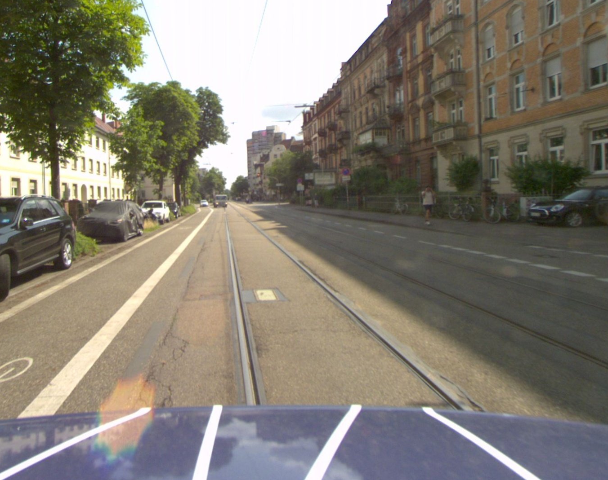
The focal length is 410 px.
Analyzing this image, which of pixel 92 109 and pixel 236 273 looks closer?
pixel 236 273

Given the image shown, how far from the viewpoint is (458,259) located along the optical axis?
34.9 feet

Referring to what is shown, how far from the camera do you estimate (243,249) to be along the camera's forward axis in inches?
488

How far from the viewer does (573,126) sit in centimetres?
2294

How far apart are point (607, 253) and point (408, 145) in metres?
29.3

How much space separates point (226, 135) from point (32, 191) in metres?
22.8

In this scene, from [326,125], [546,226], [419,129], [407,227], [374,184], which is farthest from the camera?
[326,125]

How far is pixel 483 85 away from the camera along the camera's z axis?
29.1 metres

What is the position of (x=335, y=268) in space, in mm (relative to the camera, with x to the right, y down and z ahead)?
(558, 600, 9327)

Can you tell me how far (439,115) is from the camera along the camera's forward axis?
34435 mm

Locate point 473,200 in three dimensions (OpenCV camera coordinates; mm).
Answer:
(7584, -1989, 21254)

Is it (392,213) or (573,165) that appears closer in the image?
(573,165)

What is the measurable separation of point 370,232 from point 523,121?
47.7ft

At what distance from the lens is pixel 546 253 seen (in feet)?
40.5

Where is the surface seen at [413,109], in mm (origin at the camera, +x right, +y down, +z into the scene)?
(9296, -11750, 38587)

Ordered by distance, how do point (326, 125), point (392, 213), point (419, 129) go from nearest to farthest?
point (392, 213)
point (419, 129)
point (326, 125)

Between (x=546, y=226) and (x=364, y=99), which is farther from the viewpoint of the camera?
(x=364, y=99)

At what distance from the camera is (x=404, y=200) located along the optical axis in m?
31.2

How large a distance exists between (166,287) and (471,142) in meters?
28.1

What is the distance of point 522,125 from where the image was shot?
26.0 m

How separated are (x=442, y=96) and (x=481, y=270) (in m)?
27.2

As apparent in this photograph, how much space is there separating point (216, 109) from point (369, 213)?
19943 millimetres

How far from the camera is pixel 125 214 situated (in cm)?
1563
